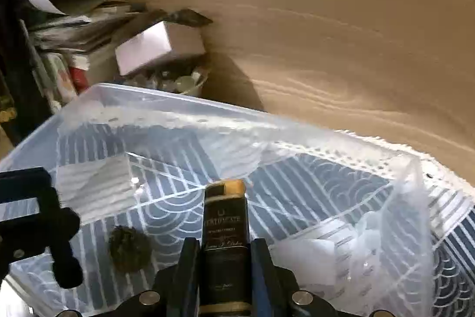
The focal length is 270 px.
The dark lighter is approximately 2.1cm in width.
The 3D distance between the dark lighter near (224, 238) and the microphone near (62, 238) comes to 8.5cm.
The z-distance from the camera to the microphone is 12.0cm.
